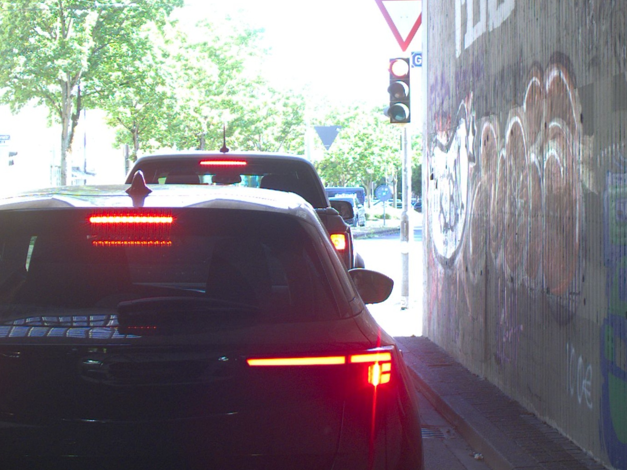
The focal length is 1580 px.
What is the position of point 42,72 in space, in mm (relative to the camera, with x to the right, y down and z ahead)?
(-9212, -5493, 53599)

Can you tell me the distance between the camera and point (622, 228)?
803cm

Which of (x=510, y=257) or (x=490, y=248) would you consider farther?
(x=490, y=248)

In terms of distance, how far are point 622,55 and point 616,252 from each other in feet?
3.27

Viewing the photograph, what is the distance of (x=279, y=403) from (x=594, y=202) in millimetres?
4737

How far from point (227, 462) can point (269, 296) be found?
0.64m

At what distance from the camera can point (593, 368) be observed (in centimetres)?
869

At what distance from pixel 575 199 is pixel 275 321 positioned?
4.95 meters

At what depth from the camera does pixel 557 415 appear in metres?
9.80

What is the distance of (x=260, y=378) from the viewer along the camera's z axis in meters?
4.45

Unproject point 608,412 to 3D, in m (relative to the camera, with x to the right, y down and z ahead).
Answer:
(1.55, 0.92, 8.36)

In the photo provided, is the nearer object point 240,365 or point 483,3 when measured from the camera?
point 240,365

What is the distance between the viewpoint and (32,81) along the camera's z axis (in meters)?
59.0

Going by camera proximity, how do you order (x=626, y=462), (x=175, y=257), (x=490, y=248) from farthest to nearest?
(x=490, y=248), (x=626, y=462), (x=175, y=257)

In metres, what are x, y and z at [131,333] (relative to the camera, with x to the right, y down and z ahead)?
(-0.51, 0.27, 4.42)

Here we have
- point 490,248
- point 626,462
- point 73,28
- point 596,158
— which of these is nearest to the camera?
point 626,462

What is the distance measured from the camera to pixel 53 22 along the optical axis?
60.2m

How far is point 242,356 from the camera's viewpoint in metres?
4.33

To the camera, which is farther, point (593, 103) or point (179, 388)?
point (593, 103)

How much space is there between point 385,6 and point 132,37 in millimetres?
38500

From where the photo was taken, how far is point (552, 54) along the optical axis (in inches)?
388

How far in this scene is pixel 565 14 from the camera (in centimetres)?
947

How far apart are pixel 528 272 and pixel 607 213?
2.41 m
